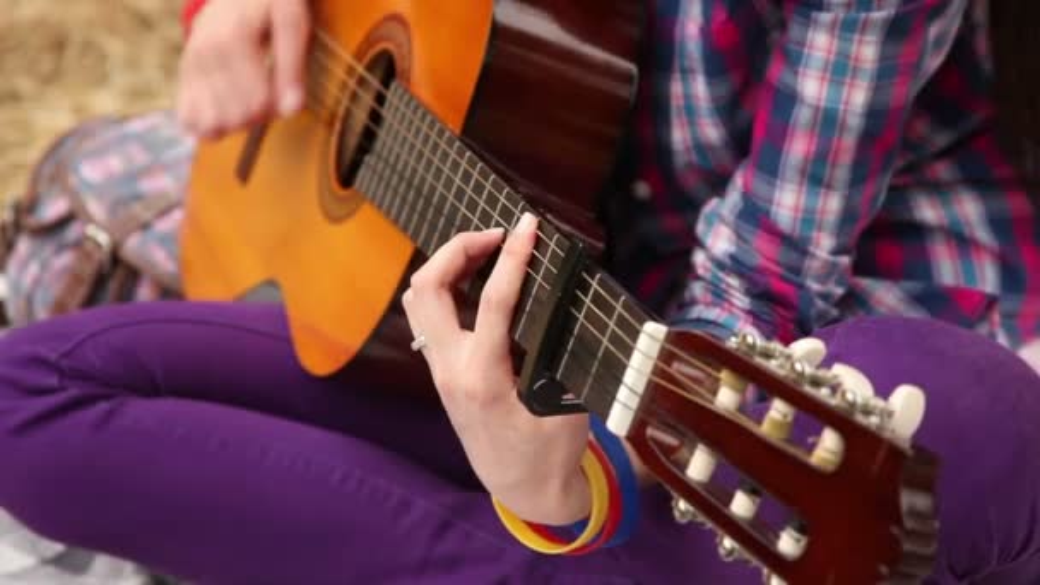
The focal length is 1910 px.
<question>the camera and the fretboard less than 700 mm apart? Write 1 for yes and 0 for no.</question>
<answer>0</answer>
<question>From the camera, how far is the guitar sound hole?</question>
<answer>approximately 1140 mm</answer>
<question>In this photo, does pixel (731, 394) lie less than 1000 mm from the point the shot was taken from? Write 1 for yes and 0 for no.</question>
<answer>1</answer>
<question>how far is the guitar sound hole at (363, 117) from the fretboard at (476, 204) in real life</question>
<answer>approximately 189 mm</answer>
<question>I want the depth gap: how far behind pixel (722, 414) is pixel (488, 423)?</question>
<answer>approximately 123 mm</answer>
<question>What is the direct line distance between pixel (955, 476) and pixel (488, 423)?</question>
<answer>approximately 224 mm</answer>
<question>dist pixel (731, 394) to pixel (722, 414)?</question>
<answer>approximately 10 mm</answer>
